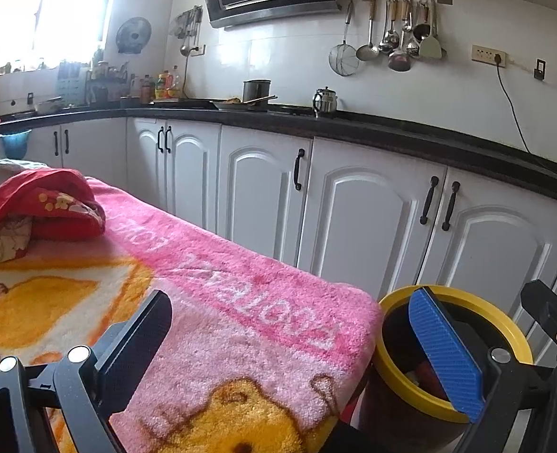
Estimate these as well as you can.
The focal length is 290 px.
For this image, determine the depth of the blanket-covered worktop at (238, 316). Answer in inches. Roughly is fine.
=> It's 12 inches away.
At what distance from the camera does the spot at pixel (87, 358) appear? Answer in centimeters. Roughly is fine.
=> Its depth is about 7 centimeters.
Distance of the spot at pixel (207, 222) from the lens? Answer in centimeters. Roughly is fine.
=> 125 centimeters or so.
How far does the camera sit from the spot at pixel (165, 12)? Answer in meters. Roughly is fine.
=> I'd estimate 1.81 meters.
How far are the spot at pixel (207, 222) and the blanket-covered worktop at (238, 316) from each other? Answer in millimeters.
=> About 986 millimeters, straight-line.
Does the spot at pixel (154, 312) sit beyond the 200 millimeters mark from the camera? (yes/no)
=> no
